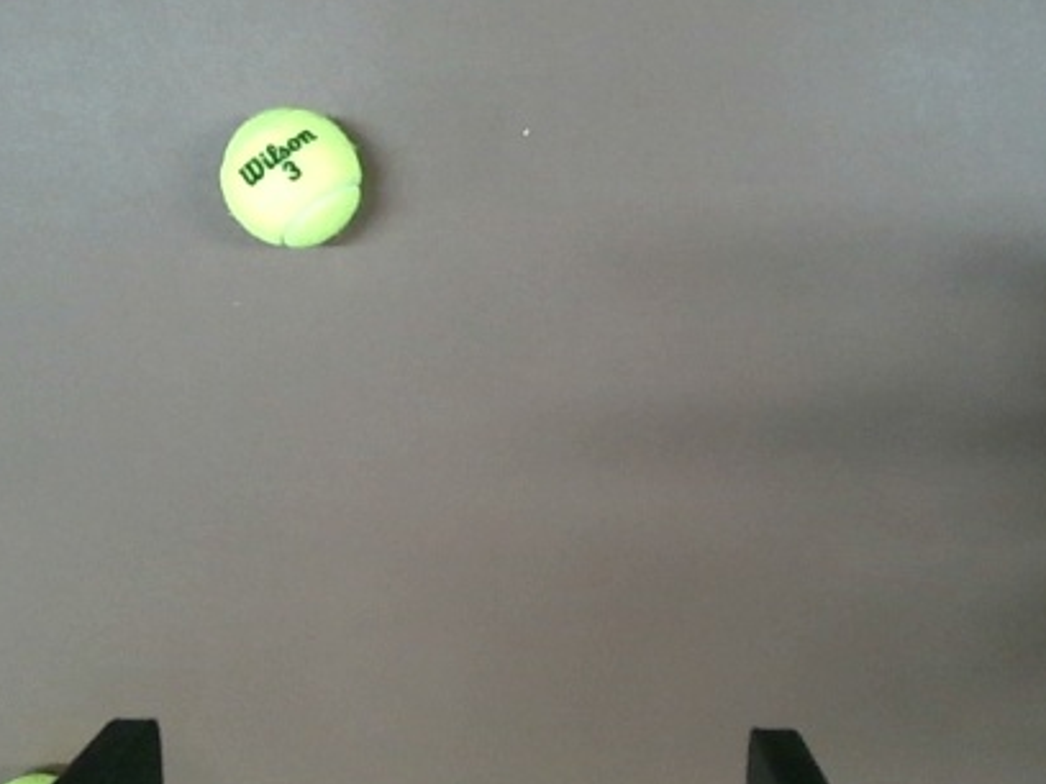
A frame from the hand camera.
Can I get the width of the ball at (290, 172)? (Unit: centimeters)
Just about 6.7 centimeters.
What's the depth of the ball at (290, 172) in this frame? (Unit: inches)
About 18.7 inches from the camera.
